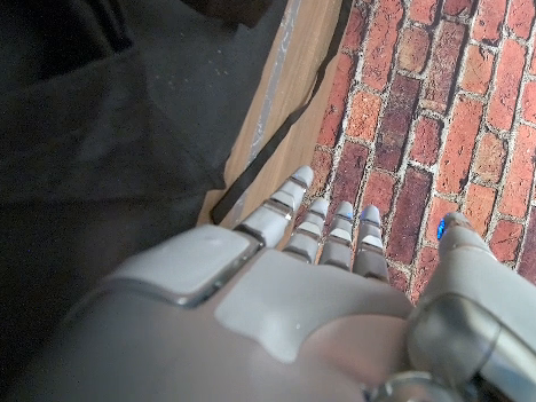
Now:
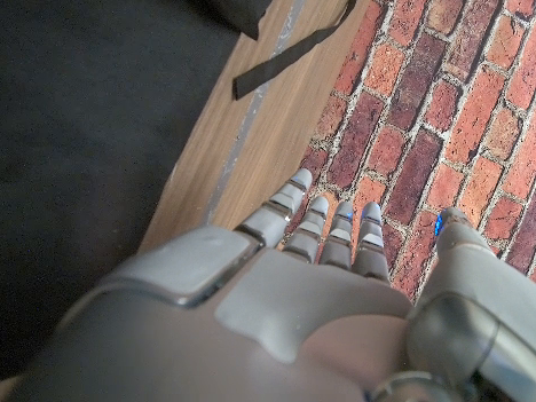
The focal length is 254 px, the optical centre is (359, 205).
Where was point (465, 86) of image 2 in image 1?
[445, 118]
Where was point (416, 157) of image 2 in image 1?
[408, 195]
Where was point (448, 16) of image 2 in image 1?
[418, 55]
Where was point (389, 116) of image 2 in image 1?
[376, 160]
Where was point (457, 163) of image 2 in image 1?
[450, 193]
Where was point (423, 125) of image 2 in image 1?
[410, 163]
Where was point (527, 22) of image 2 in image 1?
[495, 47]
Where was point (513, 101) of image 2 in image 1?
[495, 124]
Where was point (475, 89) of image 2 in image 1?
[456, 119]
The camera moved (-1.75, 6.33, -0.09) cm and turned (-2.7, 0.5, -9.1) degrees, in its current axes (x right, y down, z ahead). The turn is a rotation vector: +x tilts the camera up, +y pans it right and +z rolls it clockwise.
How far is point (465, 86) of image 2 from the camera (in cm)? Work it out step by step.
Match in image 1: (445, 118)
Lens distortion: small, but non-square pixels can throw off triangulation
Estimated depth ≈ 51.9 cm
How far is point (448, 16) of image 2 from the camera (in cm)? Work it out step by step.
Match in image 1: (418, 55)
Lens distortion: small, but non-square pixels can throw off triangulation
Estimated depth ≈ 51.3 cm
